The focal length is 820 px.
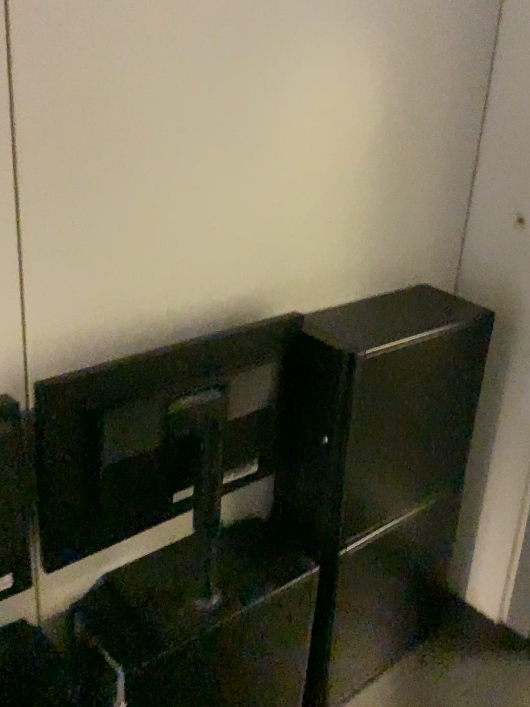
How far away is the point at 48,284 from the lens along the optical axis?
1327 millimetres

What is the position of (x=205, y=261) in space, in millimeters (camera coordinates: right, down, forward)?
(-109, -172, 1522)

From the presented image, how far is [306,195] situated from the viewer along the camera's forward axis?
1618 mm

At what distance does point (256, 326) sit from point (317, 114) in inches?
17.1

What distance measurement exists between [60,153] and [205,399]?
498 millimetres

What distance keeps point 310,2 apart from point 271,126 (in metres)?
0.23

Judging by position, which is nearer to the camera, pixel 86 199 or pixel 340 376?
pixel 86 199

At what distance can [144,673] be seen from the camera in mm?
1580

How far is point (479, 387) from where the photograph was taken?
2.08 m

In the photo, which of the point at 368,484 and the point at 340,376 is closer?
the point at 340,376

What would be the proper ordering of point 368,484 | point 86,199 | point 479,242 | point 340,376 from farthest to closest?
point 479,242
point 368,484
point 340,376
point 86,199

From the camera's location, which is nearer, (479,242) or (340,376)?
(340,376)

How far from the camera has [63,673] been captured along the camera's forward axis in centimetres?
154

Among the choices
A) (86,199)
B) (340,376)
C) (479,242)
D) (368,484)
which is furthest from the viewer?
(479,242)

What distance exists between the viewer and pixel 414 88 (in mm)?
1699

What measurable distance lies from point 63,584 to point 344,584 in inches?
24.1

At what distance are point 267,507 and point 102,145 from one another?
85cm

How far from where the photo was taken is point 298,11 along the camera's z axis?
1433 mm

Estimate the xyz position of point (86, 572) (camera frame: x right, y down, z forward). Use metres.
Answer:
(-0.35, 0.43, 1.65)

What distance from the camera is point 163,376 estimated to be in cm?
147

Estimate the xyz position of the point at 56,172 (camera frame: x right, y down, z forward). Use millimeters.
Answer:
(-321, -278, 1261)

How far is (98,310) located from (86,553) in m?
0.52

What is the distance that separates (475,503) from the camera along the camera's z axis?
7.20ft
